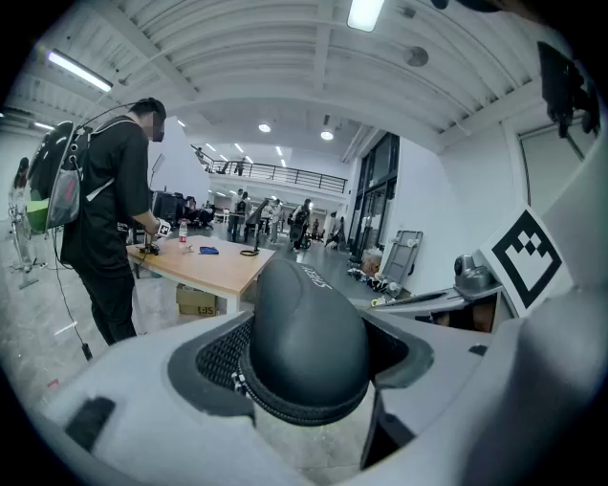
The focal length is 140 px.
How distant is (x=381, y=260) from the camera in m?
2.900

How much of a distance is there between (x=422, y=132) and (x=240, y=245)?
2754 millimetres

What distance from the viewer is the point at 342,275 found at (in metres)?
2.922

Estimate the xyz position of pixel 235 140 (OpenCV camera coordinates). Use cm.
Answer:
(-302.9, -455.7, 524.8)

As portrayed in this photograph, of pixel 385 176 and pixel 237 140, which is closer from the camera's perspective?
pixel 385 176

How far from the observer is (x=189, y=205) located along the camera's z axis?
13.686ft

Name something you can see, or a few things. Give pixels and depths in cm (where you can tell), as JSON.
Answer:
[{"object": "wooden table", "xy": [222, 267], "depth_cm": 84.8}, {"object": "case", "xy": [310, 333]}]

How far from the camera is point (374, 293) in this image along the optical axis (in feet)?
7.205

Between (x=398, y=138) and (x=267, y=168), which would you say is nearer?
(x=398, y=138)

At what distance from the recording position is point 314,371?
6.6 cm

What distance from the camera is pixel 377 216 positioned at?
410.1cm

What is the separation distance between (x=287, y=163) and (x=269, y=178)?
111.7cm

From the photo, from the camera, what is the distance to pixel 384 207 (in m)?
3.710

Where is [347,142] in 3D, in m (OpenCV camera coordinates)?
(1.926, -4.480, 5.493)

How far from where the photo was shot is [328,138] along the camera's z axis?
5.357 metres

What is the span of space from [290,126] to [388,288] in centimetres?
666.2

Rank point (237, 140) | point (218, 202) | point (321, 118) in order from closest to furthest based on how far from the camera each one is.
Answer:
point (321, 118), point (237, 140), point (218, 202)

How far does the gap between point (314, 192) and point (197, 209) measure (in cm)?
491.8
